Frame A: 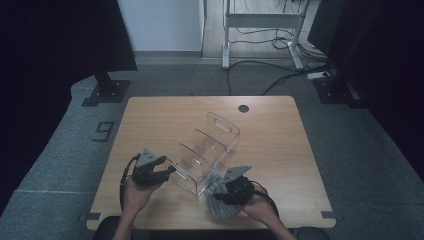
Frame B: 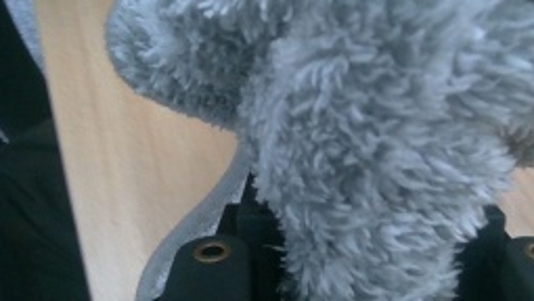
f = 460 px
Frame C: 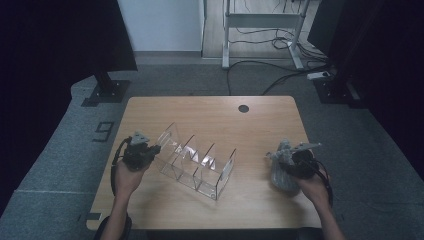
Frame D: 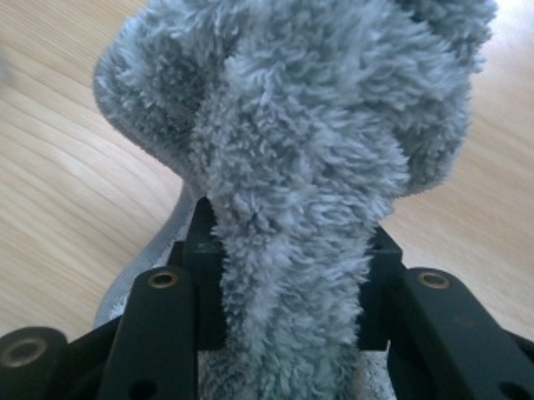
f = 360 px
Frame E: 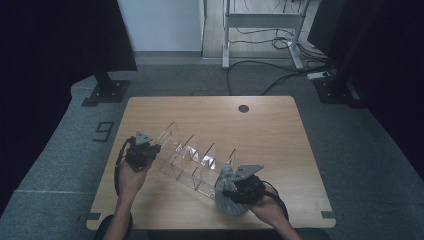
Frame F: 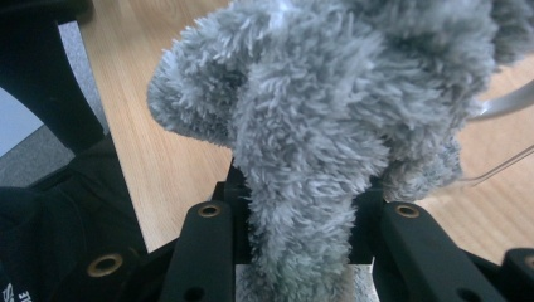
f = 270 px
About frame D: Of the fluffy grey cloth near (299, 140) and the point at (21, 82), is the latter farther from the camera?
Yes.
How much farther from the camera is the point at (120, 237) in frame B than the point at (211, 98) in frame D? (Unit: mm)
110 millimetres.
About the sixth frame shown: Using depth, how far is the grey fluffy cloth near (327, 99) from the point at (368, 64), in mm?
12 millimetres.
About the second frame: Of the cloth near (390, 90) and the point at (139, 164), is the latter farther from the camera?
Yes.
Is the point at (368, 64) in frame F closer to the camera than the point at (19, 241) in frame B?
Yes.
